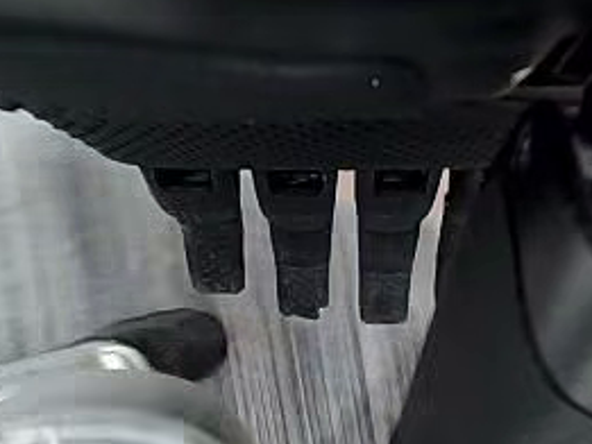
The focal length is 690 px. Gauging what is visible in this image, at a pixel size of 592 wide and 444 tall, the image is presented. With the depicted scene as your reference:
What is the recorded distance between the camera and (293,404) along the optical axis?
58.3 centimetres

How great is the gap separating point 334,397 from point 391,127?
0.54 meters

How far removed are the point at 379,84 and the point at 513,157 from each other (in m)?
0.01

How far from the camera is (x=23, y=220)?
556 mm

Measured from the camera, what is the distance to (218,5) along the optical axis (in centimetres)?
5.3

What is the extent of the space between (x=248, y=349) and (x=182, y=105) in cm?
52.8

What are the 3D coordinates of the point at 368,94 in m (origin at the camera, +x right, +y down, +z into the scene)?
(0.007, -0.011, 0.063)

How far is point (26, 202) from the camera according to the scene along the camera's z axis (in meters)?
0.56

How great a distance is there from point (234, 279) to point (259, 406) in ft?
1.43

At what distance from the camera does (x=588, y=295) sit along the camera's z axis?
0.168 ft

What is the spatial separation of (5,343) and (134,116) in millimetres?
524

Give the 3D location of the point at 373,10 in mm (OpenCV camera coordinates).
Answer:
(6, -15, 51)

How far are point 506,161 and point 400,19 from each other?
0.02m

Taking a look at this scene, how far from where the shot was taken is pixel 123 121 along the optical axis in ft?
0.27

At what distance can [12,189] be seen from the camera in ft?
1.82

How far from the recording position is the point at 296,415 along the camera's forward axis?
582 mm

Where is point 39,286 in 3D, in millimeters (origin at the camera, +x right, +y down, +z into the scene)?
(-198, 52, 552)

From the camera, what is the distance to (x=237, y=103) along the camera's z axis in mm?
65
